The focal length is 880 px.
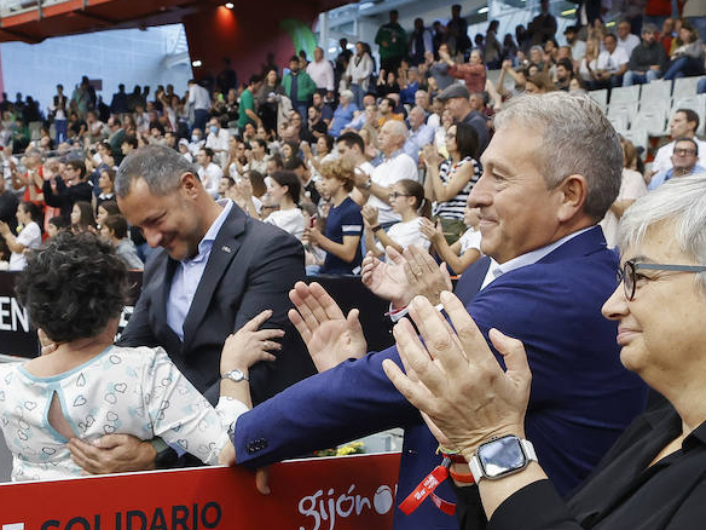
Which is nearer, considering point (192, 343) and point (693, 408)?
point (693, 408)

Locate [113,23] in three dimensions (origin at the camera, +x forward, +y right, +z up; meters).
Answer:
(21.83, -5.85, 5.78)

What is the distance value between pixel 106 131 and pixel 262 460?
19172mm

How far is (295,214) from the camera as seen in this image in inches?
280

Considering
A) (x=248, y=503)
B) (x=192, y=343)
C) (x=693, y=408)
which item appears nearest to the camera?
(x=693, y=408)

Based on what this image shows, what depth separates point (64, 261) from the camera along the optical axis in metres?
1.98

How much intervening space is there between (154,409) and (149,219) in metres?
0.72

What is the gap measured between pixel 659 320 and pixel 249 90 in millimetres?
16494

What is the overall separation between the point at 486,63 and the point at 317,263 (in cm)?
788

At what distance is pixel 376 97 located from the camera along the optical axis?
44.5 ft

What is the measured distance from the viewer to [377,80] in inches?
586

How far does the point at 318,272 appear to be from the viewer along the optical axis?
23.5 feet

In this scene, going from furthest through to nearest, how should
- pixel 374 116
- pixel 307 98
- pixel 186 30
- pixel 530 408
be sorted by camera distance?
1. pixel 186 30
2. pixel 307 98
3. pixel 374 116
4. pixel 530 408

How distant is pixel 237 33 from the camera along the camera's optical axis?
20.9 metres

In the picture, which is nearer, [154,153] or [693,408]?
[693,408]

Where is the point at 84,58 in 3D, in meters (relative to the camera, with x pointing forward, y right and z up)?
(30.67, -9.25, 6.98)

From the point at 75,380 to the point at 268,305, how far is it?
695 millimetres

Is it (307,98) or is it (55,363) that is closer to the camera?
(55,363)

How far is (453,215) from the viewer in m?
6.61

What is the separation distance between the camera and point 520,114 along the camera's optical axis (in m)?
1.71

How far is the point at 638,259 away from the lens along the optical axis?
3.95 ft

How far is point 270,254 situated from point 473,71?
8.58 metres

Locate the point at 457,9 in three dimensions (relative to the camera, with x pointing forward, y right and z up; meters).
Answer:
(15.81, 1.77, 4.34)
